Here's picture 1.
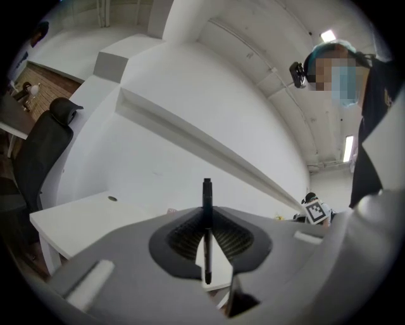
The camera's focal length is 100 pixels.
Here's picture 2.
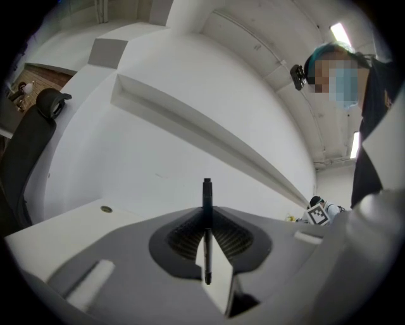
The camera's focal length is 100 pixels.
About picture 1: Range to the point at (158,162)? 27.9 inches
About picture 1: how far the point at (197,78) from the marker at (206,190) 44.5 inches
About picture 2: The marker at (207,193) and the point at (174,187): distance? 20.7 inches
